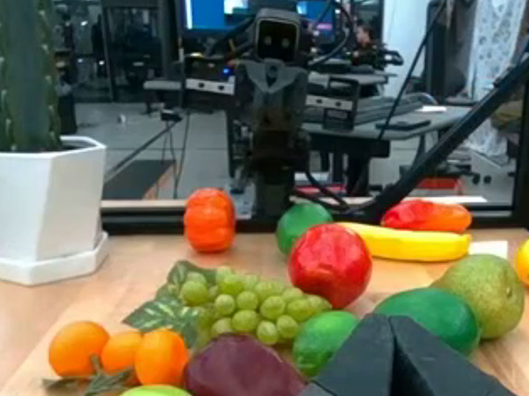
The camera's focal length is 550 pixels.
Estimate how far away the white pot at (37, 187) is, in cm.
58.4
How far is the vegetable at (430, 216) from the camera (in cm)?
69.1
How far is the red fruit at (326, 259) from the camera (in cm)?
51.7
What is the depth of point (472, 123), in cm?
73.3
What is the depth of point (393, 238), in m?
0.65
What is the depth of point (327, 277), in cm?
49.8
